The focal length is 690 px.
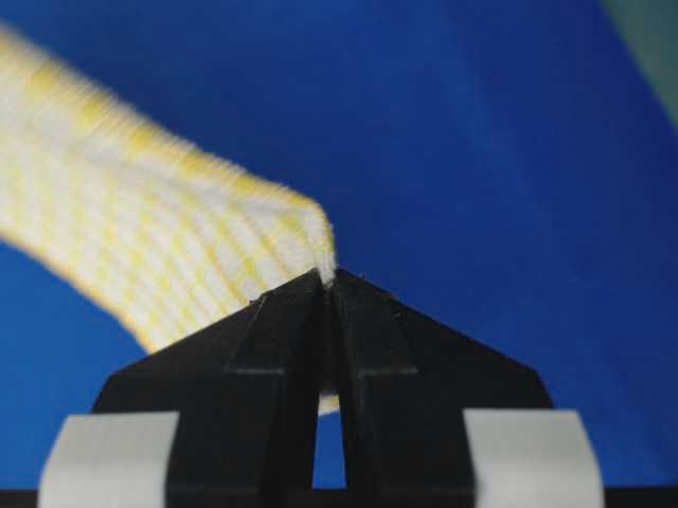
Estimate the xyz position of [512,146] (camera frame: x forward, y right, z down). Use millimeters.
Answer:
(332, 85, -57)

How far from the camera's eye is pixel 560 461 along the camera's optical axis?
0.227 feet

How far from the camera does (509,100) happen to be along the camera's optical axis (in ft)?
1.114

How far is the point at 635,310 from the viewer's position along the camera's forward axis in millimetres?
306

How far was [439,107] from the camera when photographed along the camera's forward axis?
1.112 ft

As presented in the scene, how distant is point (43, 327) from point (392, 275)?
6.22 inches

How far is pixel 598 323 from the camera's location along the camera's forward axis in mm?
304

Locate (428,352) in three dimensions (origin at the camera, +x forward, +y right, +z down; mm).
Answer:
(94, 13, 12)

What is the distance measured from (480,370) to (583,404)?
227mm

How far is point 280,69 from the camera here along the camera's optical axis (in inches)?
13.66

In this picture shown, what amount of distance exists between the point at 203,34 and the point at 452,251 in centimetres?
17.0

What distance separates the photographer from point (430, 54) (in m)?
0.349

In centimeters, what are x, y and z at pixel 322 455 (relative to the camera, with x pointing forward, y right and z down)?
(28.8, -0.5, 8.0)

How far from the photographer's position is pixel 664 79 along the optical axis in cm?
34.5

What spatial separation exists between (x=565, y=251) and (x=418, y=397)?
255mm

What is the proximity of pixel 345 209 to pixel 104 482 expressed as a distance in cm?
26.3

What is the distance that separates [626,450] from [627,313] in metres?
0.059

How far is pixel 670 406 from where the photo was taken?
11.45 inches
